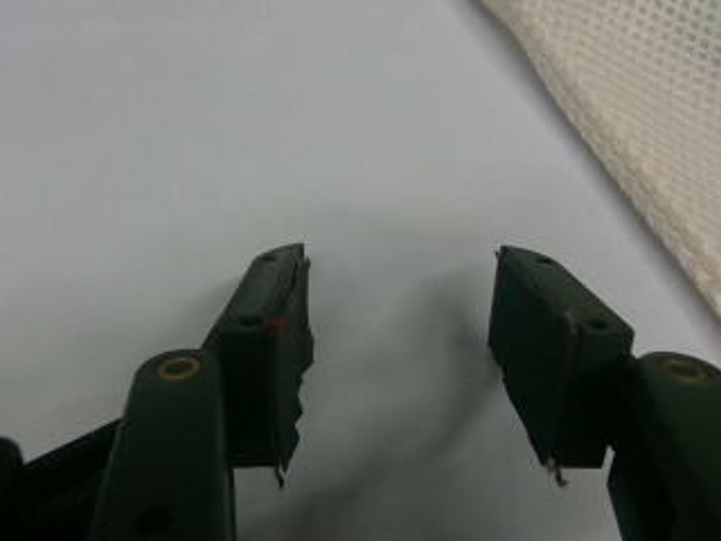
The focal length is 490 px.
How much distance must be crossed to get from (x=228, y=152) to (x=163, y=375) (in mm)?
83

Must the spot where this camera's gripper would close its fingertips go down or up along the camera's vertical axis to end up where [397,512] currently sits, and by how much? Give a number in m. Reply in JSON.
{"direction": "down", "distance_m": 0.046}

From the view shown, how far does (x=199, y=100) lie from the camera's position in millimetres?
142

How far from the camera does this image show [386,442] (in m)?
0.102

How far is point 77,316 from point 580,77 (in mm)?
149

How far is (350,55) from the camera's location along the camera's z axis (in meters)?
0.153

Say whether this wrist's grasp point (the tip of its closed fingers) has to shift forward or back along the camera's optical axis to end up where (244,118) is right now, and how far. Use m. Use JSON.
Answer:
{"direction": "forward", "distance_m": 0.028}

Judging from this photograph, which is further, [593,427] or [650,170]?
[650,170]

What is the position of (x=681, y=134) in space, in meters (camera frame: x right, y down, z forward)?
(0.092, -0.039, 0.140)

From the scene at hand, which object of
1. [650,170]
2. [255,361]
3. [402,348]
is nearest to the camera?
[255,361]

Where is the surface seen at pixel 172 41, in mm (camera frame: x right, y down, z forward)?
(-59, -72, 152)

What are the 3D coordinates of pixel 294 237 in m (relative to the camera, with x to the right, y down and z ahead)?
(-0.017, -0.008, 0.123)

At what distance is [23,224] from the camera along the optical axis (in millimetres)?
121

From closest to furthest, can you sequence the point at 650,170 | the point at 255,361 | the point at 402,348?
1. the point at 255,361
2. the point at 402,348
3. the point at 650,170

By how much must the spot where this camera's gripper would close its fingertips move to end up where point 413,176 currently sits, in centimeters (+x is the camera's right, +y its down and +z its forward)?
(0.5, -2.7, 2.2)

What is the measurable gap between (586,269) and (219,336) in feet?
0.309

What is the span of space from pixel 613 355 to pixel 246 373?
0.052 m

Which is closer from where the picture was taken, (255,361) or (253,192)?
(255,361)

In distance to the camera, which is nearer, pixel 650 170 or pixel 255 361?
pixel 255 361

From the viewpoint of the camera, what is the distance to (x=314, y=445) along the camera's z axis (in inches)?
3.99

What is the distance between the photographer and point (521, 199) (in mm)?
132

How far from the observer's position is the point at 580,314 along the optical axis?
7.1 cm

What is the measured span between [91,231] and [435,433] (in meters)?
0.096

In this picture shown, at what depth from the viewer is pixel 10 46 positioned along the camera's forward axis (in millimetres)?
148

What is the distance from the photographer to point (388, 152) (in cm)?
13.7

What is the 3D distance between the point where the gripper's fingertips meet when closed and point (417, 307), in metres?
0.009

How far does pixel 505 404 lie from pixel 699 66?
0.404 feet
